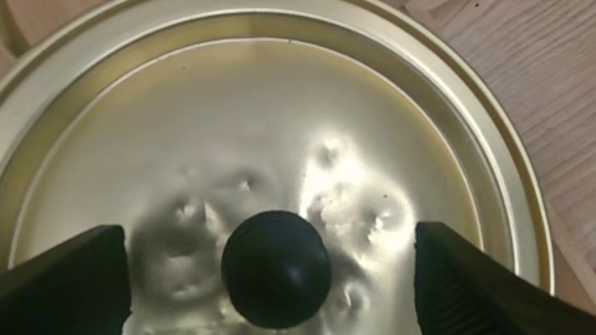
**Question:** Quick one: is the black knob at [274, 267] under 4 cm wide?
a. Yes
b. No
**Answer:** a

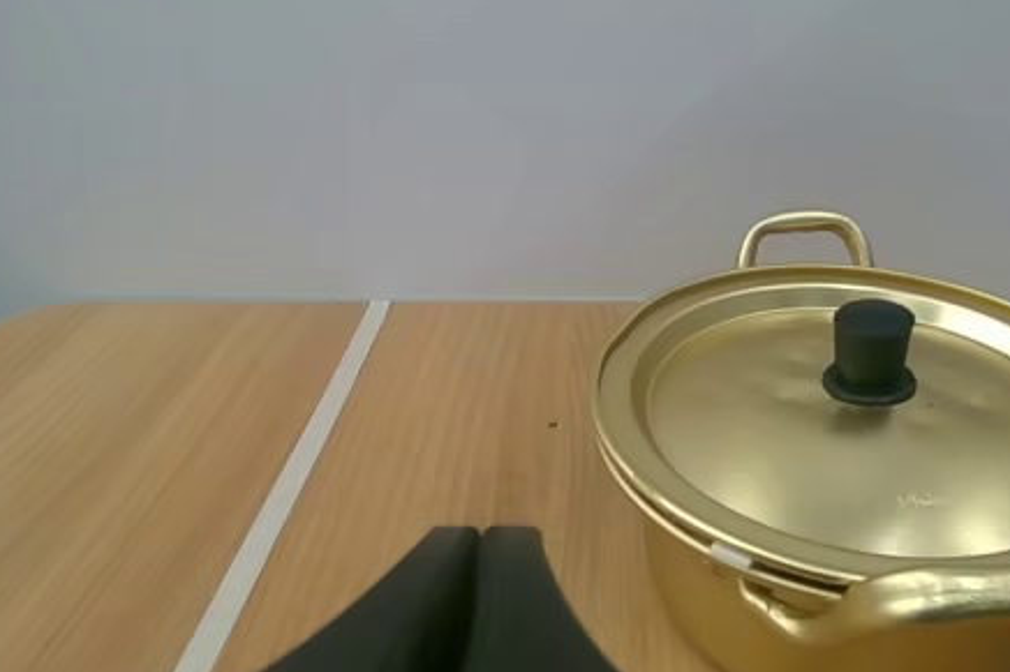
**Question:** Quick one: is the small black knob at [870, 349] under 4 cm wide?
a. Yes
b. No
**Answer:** a

